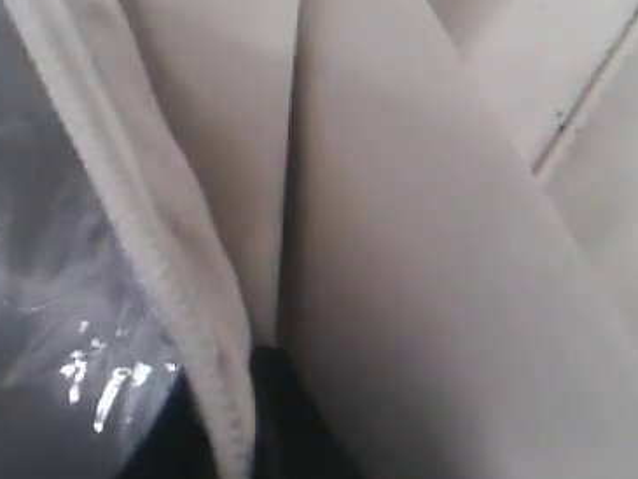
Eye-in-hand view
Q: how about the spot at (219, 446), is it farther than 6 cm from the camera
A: Yes
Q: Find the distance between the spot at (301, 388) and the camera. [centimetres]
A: 10.5 cm
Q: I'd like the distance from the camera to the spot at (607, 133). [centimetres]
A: 16.6 cm
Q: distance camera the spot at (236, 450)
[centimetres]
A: 9.2 cm
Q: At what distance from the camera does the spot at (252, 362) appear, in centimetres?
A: 11.0 cm
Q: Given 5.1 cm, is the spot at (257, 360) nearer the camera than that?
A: No
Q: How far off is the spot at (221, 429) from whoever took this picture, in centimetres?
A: 9.4 cm
